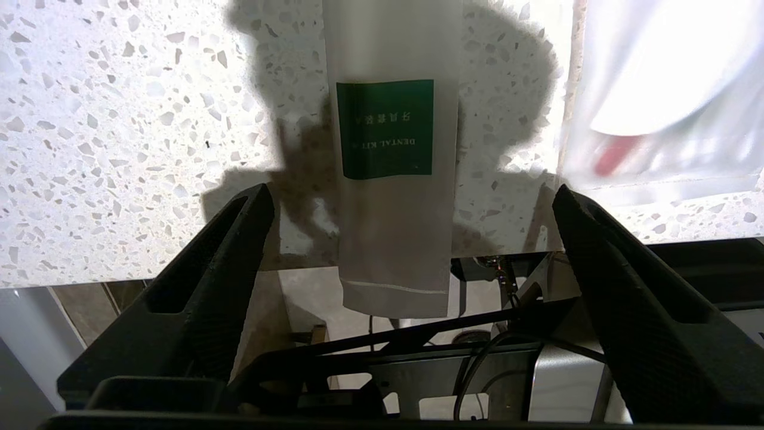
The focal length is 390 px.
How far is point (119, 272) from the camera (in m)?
0.15
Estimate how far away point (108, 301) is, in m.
0.48
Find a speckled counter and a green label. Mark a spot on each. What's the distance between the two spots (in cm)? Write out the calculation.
Speckled counter: pixel (119, 119), depth: about 12.2 cm
Green label: pixel (388, 128), depth: about 11.3 cm
Gap across the image: about 8.4 cm
Depth gap = 12.2 - 11.3 = 0.9 cm
Distance = sqrt(gap across the image^2 + depth gap^2) = sqrt(8.4^2 + 0.9^2) = 8.4 cm
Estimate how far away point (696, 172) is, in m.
0.13
